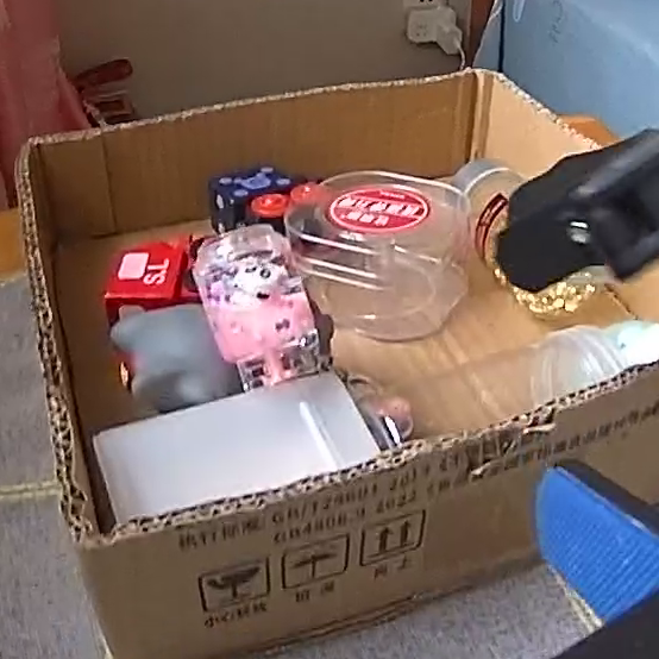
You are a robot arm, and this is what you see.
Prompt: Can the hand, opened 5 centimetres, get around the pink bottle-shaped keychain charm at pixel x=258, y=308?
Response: yes

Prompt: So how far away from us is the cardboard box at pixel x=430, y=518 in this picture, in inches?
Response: 9.8 inches

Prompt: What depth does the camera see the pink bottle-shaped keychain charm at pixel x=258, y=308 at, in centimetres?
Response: 28.8 centimetres

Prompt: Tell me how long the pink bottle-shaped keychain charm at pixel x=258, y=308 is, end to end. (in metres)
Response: 0.053 metres

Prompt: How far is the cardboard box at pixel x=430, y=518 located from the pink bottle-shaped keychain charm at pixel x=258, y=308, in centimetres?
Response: 8.7 centimetres

